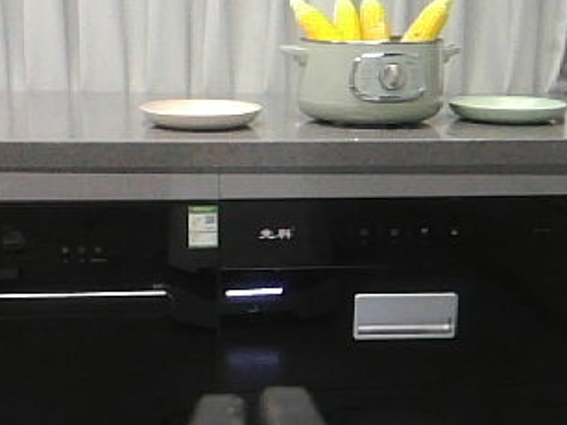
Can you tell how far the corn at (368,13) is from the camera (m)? 1.59 m
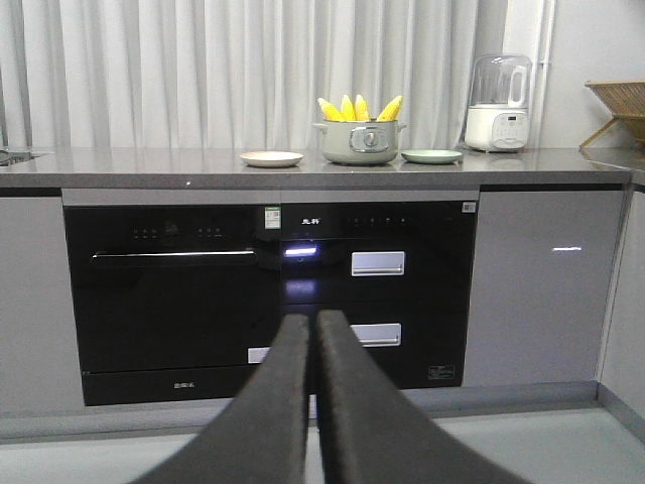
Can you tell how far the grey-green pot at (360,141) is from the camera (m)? 1.47 m
